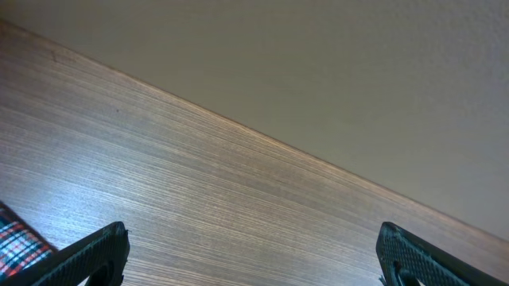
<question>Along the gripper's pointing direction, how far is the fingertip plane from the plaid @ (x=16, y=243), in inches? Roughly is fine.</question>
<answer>5 inches.</answer>
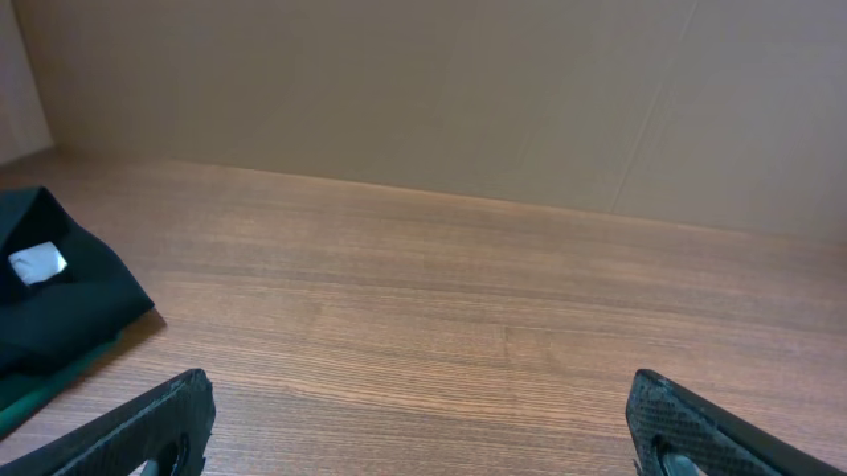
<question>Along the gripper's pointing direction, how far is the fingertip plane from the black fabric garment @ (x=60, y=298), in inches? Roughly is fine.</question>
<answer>7 inches.</answer>
